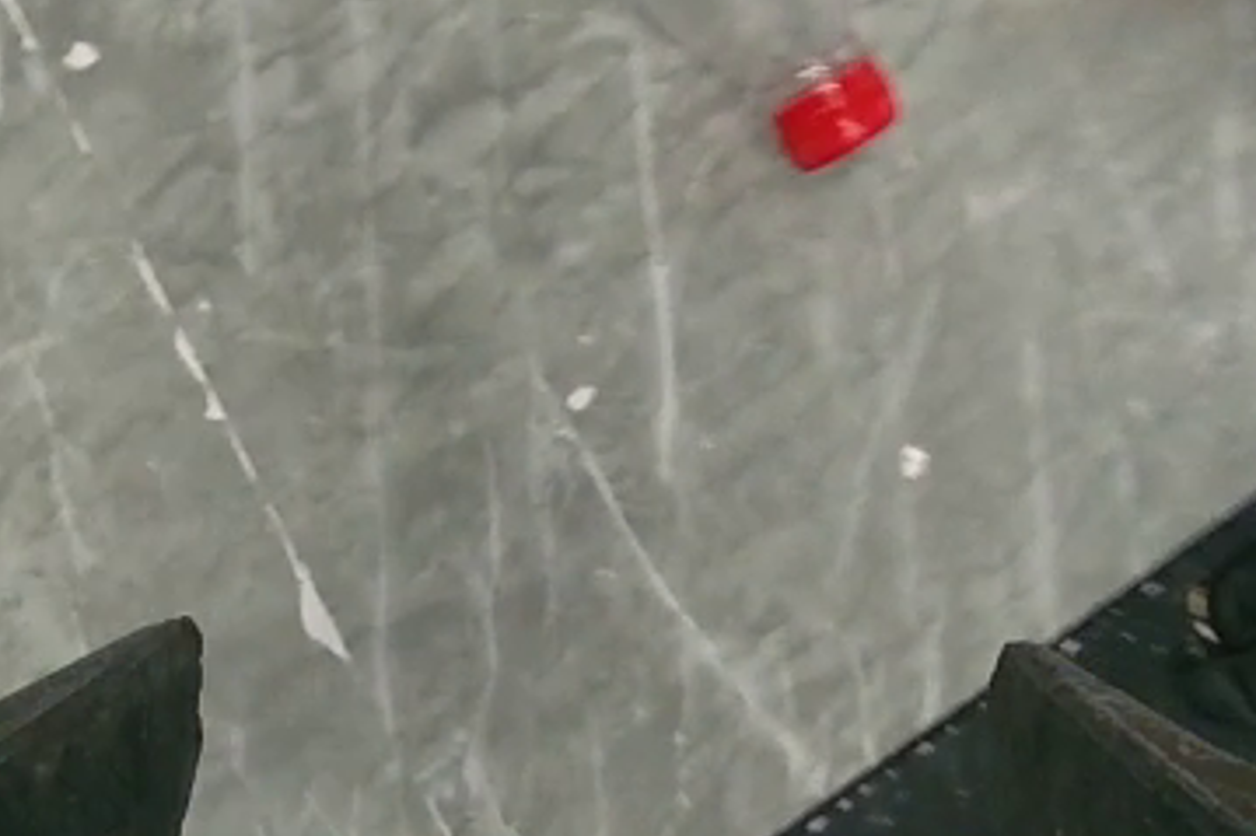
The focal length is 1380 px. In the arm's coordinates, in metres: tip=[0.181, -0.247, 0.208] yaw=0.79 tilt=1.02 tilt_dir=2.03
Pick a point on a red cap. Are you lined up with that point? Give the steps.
Red cap: at (841, 113)
Going straight down, the gripper lands at: (245, 616)
Gap right in the picture ~ 0.133 m
Gap up in the picture ~ 0.126 m
Picture right, in the arm's axes = (cos(yaw), sin(yaw)) = (cos(0.79), sin(0.79)) = (0.704, 0.710)
Picture up, in the arm's axes = (-sin(yaw), cos(yaw)) = (-0.710, 0.704)
Move = gap right * picture right + gap up * picture up = 0.133 * (0.704, 0.710) + 0.126 * (-0.710, 0.704) = (0.004, 0.183) m
Goal = tip + move = (0.181, -0.247) + (0.004, 0.183) = (0.185, -0.064) m
Length of the move = sqrt(0.004**2 + 0.183**2) = 0.183 m
Lined up (within 0.02 m)? 0.183 >= 0.02, so no
